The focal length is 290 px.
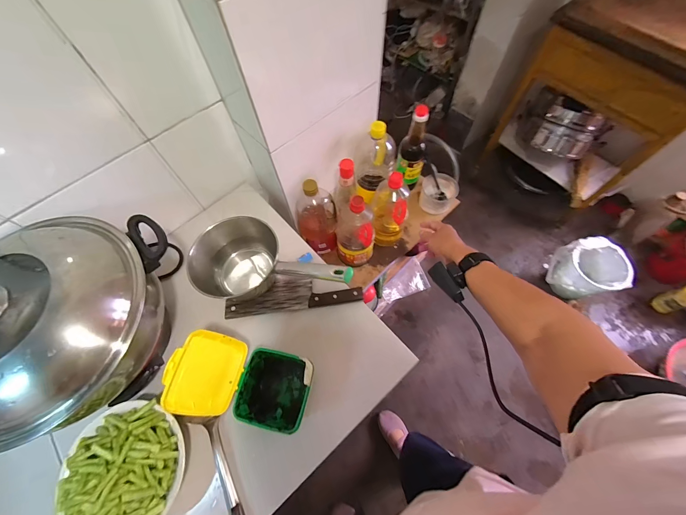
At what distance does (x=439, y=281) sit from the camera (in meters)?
0.493

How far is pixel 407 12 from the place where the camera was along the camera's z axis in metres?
1.609

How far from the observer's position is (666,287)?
115.7cm

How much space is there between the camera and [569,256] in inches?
45.74

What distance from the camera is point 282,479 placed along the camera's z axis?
0.489 m

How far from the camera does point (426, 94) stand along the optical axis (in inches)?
64.14

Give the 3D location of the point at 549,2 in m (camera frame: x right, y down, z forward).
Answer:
(0.762, -0.941, 1.069)

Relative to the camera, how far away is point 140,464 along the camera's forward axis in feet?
1.420

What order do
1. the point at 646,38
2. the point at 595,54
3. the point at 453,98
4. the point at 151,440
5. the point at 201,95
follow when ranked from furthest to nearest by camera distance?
1. the point at 453,98
2. the point at 595,54
3. the point at 646,38
4. the point at 201,95
5. the point at 151,440

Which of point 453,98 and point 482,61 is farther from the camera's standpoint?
point 453,98

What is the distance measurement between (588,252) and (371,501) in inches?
49.49

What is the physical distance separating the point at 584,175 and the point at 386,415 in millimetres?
1387

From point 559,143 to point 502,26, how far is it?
1.796 ft

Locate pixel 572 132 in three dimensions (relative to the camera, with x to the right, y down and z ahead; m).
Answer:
(0.994, -0.541, 1.254)

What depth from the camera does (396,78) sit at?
1.809 meters

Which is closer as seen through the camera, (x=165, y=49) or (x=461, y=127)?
(x=165, y=49)

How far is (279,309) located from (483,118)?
1408 mm

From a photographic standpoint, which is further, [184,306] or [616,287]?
[616,287]

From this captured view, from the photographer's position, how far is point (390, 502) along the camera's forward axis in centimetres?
97.0

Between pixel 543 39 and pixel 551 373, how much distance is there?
4.349ft

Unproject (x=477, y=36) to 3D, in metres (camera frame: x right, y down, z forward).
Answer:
(0.572, -0.937, 1.232)

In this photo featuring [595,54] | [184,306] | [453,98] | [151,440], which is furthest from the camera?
[453,98]

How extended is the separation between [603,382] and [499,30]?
1442 mm
